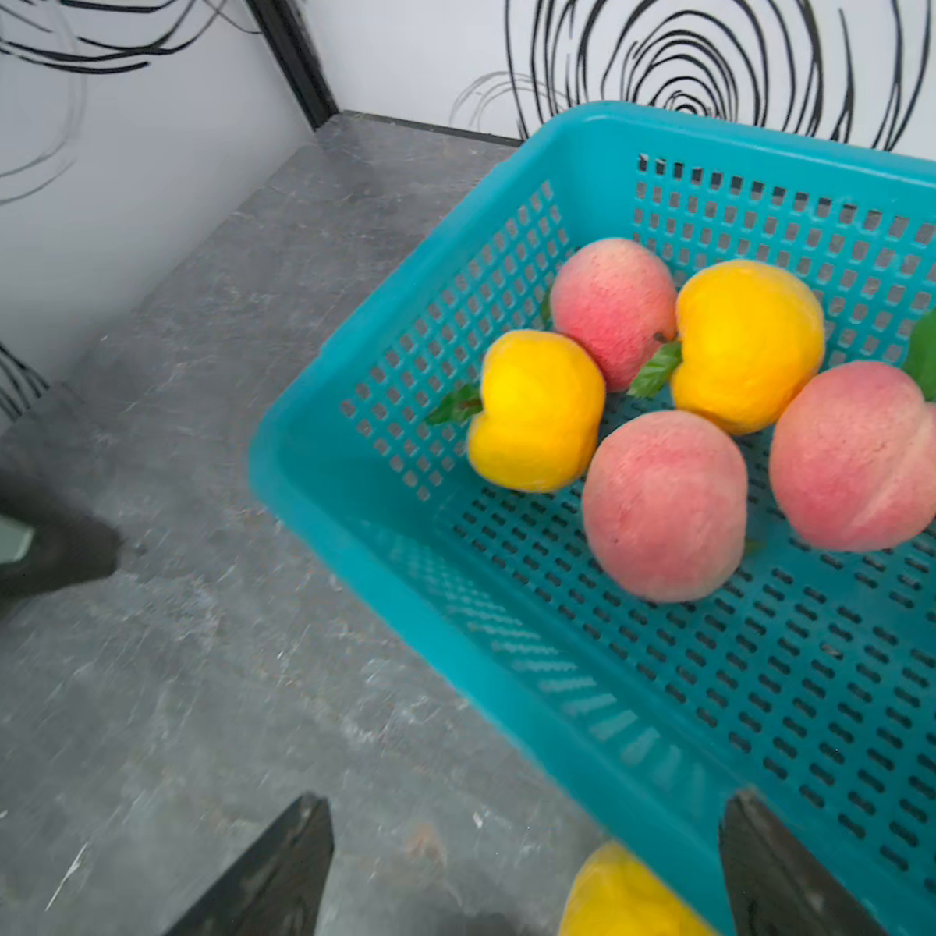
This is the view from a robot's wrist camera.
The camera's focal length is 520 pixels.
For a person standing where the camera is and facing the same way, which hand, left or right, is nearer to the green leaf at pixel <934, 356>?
Right.
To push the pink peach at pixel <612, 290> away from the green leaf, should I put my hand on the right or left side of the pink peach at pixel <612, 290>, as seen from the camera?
Right.
